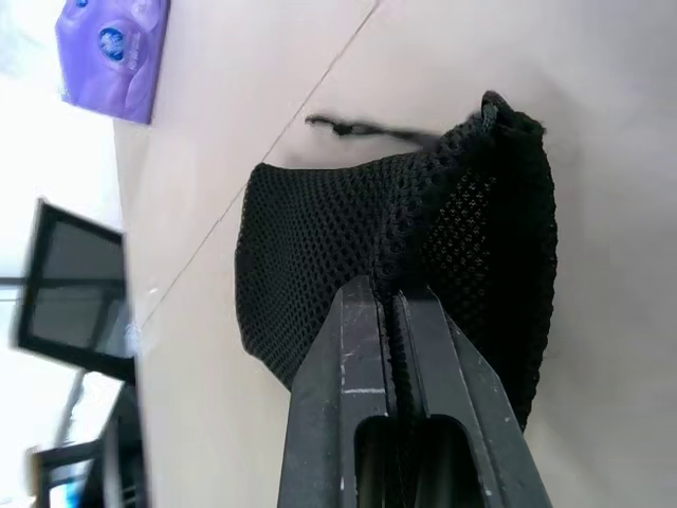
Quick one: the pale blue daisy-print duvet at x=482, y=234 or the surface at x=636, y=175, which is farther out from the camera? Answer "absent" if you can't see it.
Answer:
absent
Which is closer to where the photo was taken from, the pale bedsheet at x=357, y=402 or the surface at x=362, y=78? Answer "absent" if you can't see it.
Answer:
absent
